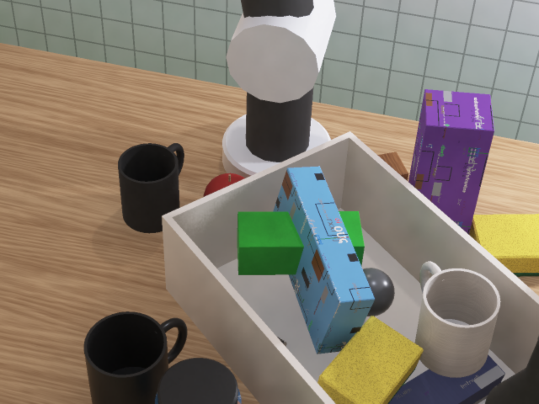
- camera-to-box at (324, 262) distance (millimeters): 1000
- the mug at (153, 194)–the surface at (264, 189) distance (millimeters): 136
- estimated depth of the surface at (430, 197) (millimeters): 1179
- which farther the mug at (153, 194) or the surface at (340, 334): mug at (153, 194)
